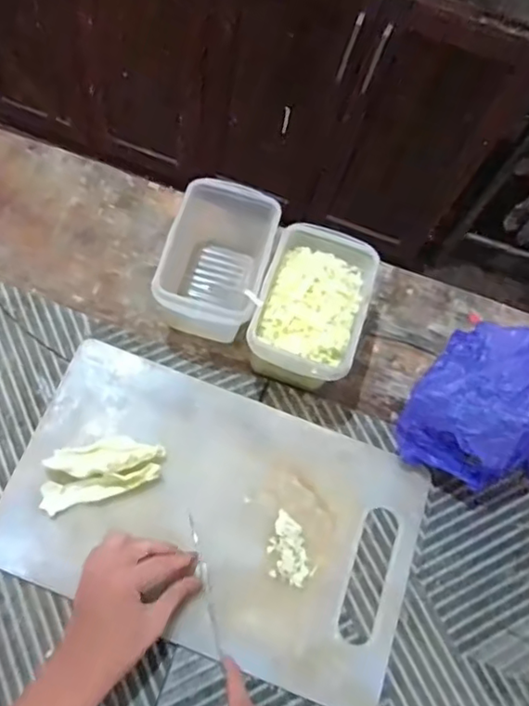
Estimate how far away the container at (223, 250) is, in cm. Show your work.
Edges: (239, 184), (189, 334)
Actual size ~ 17.6 cm
Size in pixels = sqrt((239 - 189)**2 + (334 - 184)**2) = 158 px
Focal length ~ 600 px
Distance from the camera = focal length * actual size / size in pixels = 600 * 17.6 / 158 = 66.8 cm
